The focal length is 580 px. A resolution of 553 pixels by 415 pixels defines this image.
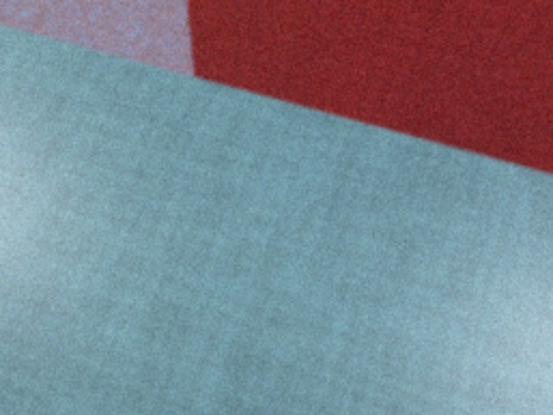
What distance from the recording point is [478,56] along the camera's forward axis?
532 millimetres

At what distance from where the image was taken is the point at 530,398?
141 mm

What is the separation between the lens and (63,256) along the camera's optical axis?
15.2 cm

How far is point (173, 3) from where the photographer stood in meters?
1.322

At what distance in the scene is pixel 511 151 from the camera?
0.615 metres

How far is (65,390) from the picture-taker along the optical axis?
135mm

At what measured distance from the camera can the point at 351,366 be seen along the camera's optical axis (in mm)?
142

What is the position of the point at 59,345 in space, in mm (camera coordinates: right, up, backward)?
(-56, -35, -140)

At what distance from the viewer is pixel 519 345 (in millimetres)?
148

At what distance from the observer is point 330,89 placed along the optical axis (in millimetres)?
617
